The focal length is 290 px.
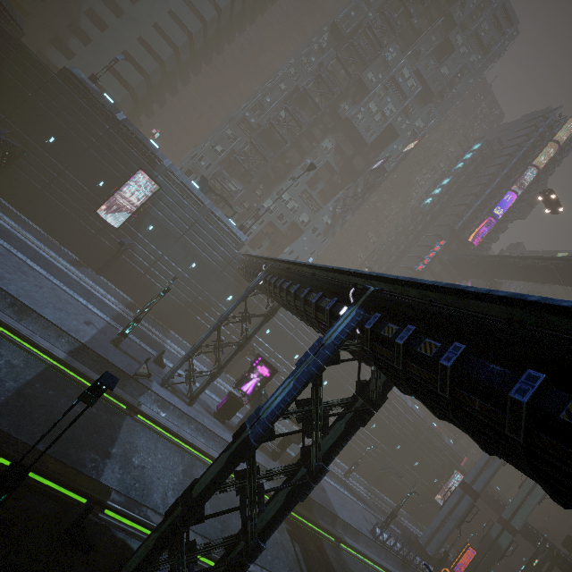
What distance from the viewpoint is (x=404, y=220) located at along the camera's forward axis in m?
67.5

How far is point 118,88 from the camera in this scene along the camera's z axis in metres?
40.3

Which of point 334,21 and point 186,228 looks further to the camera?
point 334,21

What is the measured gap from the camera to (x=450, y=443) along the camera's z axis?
50219mm

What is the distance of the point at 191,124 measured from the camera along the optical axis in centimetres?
7231

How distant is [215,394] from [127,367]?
401 inches

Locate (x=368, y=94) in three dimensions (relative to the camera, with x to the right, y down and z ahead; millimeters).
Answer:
(13983, -32426, 48375)

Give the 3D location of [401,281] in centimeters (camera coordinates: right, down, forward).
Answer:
(310, -11, 766)

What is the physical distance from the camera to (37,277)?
66.1 ft

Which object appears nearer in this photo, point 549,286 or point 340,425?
point 340,425

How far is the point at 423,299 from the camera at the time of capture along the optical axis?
7598 mm

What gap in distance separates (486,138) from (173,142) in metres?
78.5

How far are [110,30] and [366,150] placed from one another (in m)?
42.6

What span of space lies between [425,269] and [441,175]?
29.3 meters

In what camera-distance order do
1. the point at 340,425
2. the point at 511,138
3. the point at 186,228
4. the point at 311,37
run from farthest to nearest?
the point at 511,138 > the point at 311,37 > the point at 186,228 > the point at 340,425

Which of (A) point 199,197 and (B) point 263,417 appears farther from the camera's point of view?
(A) point 199,197

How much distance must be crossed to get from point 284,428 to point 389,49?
61.6 m

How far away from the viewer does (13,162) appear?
26656 millimetres

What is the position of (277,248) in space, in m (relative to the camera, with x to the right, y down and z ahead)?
(-1.63, -7.31, 55.03)

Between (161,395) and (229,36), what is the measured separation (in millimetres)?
62274

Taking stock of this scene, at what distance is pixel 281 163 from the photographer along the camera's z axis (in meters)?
49.3

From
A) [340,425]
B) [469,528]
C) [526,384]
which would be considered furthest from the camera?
[469,528]

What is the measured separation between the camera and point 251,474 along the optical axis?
849 centimetres
